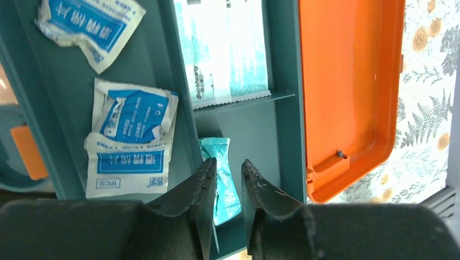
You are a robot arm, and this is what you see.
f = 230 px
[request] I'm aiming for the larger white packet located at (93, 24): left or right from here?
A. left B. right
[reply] A
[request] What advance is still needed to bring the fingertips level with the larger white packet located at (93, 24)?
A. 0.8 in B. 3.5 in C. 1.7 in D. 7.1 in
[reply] C
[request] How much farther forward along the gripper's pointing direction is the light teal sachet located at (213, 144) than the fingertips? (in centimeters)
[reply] 1.7 cm.
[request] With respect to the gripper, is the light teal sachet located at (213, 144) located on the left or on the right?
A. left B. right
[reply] A
